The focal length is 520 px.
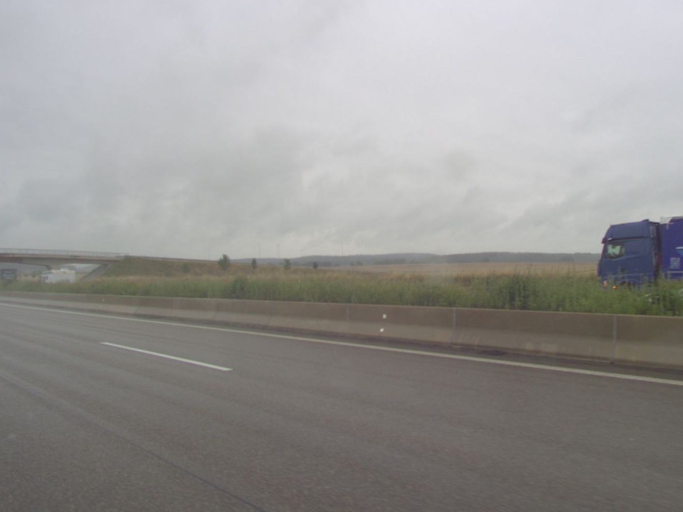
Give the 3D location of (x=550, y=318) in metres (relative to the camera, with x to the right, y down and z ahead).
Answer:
(4.04, 1.18, 9.68)

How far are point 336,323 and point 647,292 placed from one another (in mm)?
7774

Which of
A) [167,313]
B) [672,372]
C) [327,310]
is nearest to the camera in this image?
[672,372]

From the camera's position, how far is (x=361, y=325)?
531 inches

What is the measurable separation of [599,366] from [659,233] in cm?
1604

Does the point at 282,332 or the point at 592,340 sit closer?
the point at 592,340

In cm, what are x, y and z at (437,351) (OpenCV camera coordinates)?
(216, 207, 1140)

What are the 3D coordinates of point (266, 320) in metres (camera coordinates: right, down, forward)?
(-2.33, 2.00, 16.58)

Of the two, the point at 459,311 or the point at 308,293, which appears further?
the point at 308,293

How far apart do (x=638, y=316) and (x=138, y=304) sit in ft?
70.4

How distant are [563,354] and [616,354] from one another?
0.93 metres

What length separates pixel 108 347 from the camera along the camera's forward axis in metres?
12.5

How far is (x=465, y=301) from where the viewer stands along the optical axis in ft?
37.8

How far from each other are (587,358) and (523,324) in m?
1.49

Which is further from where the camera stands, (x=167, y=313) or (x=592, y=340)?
(x=167, y=313)

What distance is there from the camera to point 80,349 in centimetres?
1191

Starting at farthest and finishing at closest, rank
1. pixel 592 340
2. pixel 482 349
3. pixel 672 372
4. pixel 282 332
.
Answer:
pixel 282 332, pixel 482 349, pixel 592 340, pixel 672 372

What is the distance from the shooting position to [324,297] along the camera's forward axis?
1547 cm

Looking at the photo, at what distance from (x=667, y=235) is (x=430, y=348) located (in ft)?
51.8

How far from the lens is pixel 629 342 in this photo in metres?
8.55

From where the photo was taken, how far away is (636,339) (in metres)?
8.48

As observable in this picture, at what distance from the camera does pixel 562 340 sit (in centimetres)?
945

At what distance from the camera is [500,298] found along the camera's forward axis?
1106 centimetres
